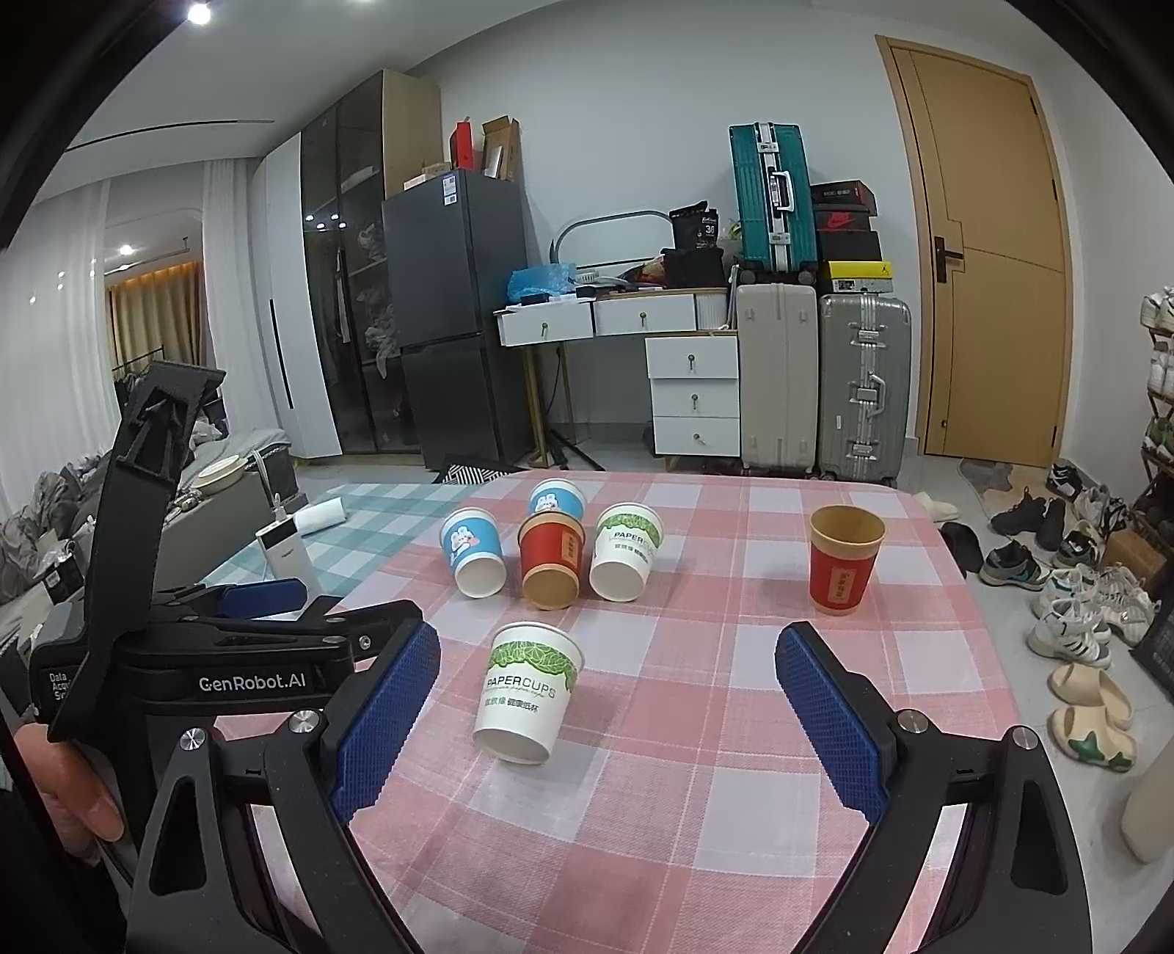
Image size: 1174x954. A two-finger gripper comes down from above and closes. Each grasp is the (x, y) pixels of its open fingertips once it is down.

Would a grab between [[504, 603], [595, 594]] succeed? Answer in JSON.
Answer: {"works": false, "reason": "slips"}

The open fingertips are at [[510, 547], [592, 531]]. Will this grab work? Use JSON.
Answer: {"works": true}

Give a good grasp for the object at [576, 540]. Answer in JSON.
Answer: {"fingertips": [[514, 559], [590, 548]]}

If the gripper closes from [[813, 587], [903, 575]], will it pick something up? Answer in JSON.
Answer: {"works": false, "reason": "slips"}

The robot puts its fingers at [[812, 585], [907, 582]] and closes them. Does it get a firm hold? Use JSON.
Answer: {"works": false, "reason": "slips"}

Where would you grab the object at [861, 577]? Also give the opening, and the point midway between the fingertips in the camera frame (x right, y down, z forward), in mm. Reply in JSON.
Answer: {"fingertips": [[798, 543], [889, 560]], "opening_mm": 90, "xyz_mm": [219, 39, 373]}

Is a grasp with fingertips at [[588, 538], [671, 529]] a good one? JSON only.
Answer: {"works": true}

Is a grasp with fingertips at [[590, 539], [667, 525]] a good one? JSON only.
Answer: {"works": true}

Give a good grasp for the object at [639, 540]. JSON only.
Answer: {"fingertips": [[587, 552], [666, 550]]}

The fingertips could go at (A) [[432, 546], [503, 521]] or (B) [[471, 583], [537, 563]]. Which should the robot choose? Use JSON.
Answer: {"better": "A", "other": "finger_hits_object"}

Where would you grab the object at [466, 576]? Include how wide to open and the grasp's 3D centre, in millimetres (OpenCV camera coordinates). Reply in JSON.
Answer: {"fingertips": [[438, 561], [509, 540]], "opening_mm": 84, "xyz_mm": [-145, 46, 482]}

